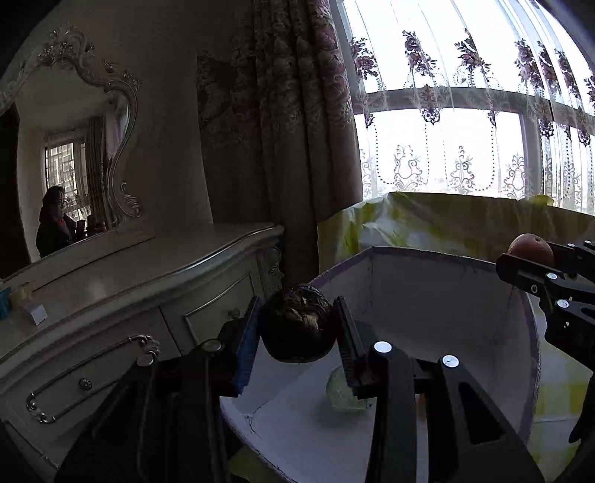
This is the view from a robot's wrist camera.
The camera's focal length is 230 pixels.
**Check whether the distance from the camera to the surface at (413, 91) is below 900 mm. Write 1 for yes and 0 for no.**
1

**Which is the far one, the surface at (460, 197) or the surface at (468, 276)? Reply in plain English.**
The surface at (460, 197) is farther.

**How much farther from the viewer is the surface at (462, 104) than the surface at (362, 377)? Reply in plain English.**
The surface at (462, 104) sits 385 mm further back.

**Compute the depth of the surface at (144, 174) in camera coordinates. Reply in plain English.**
Depth: 645 mm.

